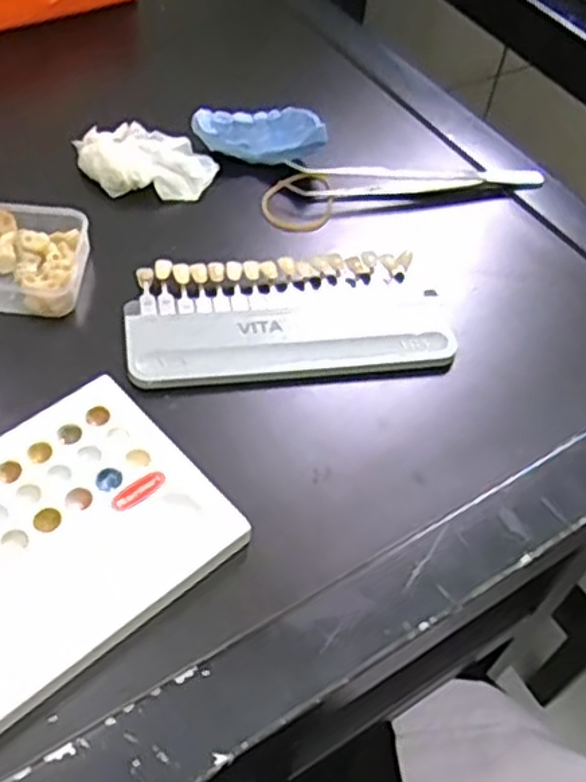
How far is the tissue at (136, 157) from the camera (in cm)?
43.5
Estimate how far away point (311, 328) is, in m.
0.375
